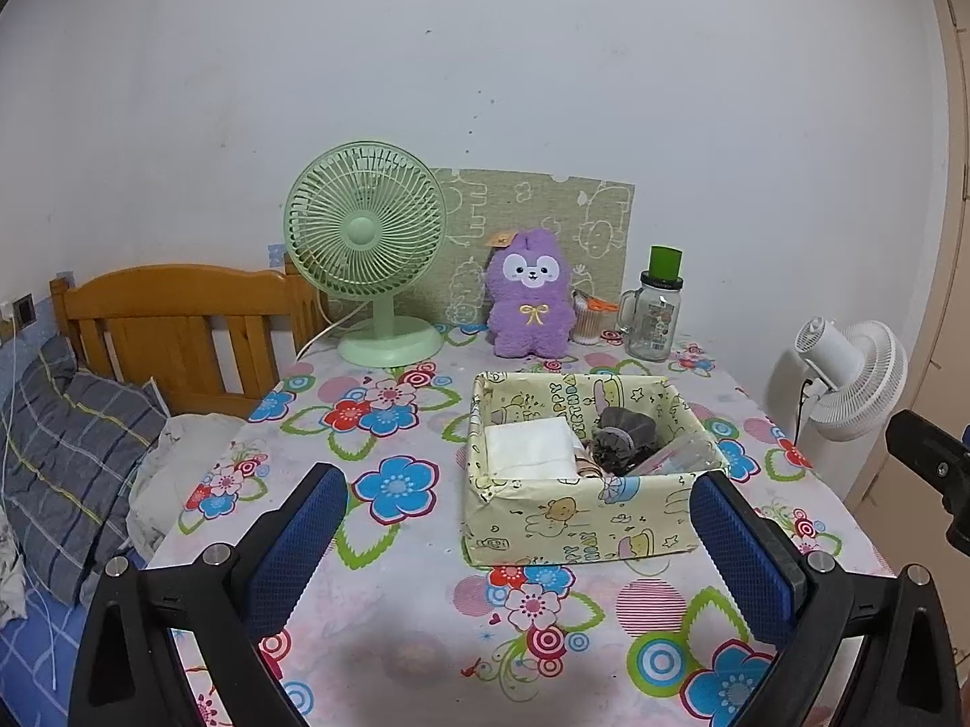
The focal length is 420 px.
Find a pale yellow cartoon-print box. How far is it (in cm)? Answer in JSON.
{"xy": [584, 518], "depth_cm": 26.9}
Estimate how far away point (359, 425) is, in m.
0.459
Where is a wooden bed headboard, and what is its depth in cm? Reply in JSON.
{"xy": [166, 317], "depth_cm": 67.4}
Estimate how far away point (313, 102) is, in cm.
57.9
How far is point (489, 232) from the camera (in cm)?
71.2
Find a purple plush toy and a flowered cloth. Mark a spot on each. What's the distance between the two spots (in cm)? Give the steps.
Purple plush toy: pixel (532, 317), depth ≈ 63.4 cm
Flowered cloth: pixel (405, 648), depth ≈ 22.2 cm
Offset across the image ≈ 27.2 cm
Depth offset = 63.4 − 22.2 = 41.2 cm
Straight-line distance = √(offset across the image² + depth offset²) = √(27.2² + 41.2²) = 49.4 cm
